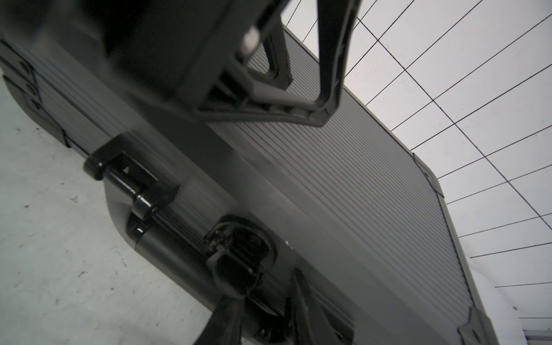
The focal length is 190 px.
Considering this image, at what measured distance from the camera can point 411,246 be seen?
12.0 centimetres

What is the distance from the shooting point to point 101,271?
0.380 ft

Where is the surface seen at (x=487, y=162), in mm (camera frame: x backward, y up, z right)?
(-371, 18, 420)

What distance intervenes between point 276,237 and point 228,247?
0.069ft

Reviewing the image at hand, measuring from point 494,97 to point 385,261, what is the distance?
0.442 meters

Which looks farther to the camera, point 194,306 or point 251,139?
point 194,306

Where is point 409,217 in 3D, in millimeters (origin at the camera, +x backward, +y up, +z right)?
(-139, -31, 101)

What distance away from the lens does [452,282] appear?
0.410ft

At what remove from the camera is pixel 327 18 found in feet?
0.214

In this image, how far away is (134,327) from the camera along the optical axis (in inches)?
4.36

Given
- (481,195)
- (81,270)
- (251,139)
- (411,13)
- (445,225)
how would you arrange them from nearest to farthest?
(251,139) < (81,270) < (445,225) < (411,13) < (481,195)

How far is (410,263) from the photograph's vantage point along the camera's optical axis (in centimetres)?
11.0

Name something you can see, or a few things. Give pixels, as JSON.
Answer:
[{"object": "latch", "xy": [239, 254]}]

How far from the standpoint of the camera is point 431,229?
0.149 m

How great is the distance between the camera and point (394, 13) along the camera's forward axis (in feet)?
1.201

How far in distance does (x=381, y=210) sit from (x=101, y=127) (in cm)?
16.3

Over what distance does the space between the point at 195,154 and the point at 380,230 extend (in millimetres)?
106

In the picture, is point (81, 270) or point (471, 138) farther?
point (471, 138)
